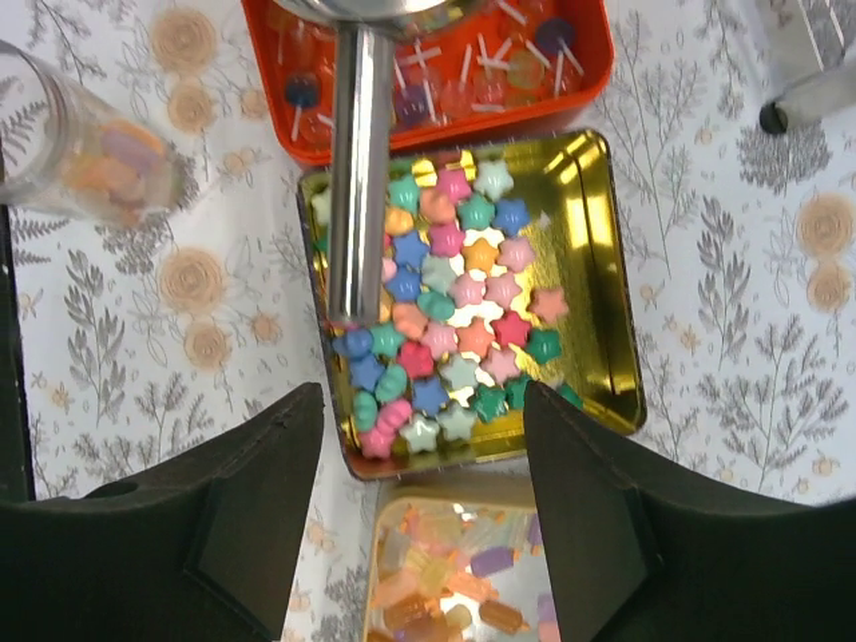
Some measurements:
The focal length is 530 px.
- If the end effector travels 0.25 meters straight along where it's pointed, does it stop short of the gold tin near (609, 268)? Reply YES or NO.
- NO.
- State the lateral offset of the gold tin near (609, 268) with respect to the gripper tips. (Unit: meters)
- 0.104 meters to the right.
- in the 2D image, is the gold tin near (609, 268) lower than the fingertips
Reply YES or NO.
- NO.
